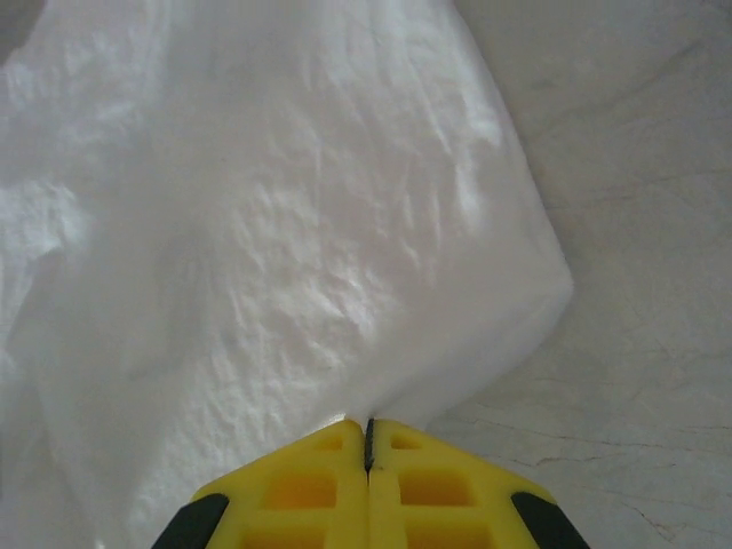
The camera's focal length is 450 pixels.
Question: Pixel x=38, y=261 — depth?
Answer: 0.420 metres.

Question: depth from camera for the fabric near x=286, y=229
Answer: 0.307 metres.

Question: How far away does pixel x=585, y=490 sit from the point where this was shot?
Answer: 0.207 metres.

Question: I'm trying to figure out if pixel x=641, y=429 or pixel x=237, y=127 is closer to the camera. Which?
Answer: Pixel x=641, y=429.

